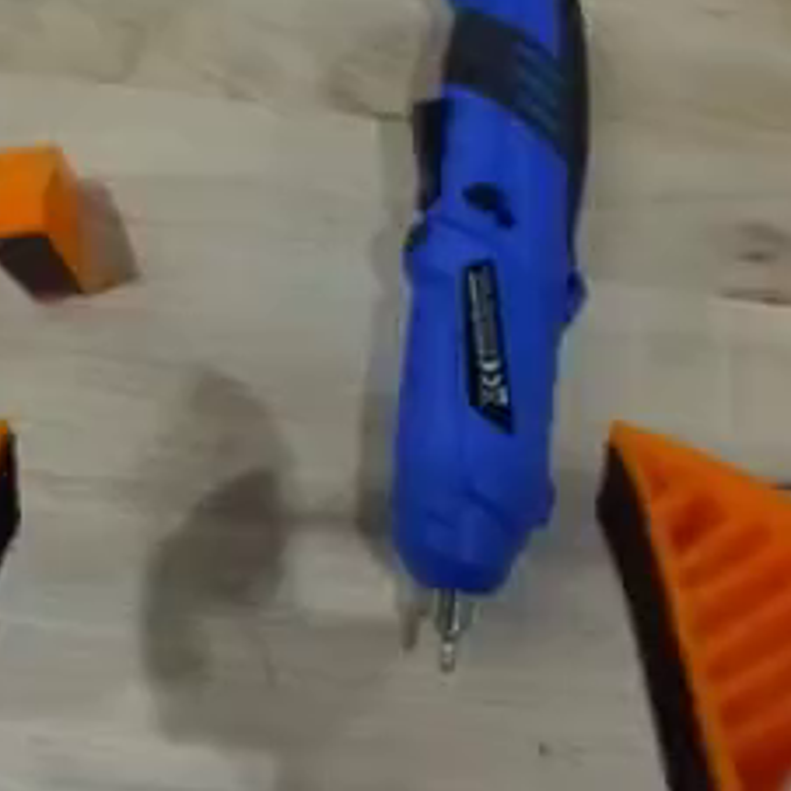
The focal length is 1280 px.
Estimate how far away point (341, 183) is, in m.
0.429
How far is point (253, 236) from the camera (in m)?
0.427
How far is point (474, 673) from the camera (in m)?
0.407
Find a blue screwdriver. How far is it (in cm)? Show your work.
Pixel: (495, 288)
Opposite edges: (412, 300), (576, 308)
Span in the image = √((576 - 412)² + (308 - 300)²) = 164 px
True span ≈ 5.1 cm
Depth = focal length · true span / span in the image = 1280 · 5.1 / 164 = 39.8 cm
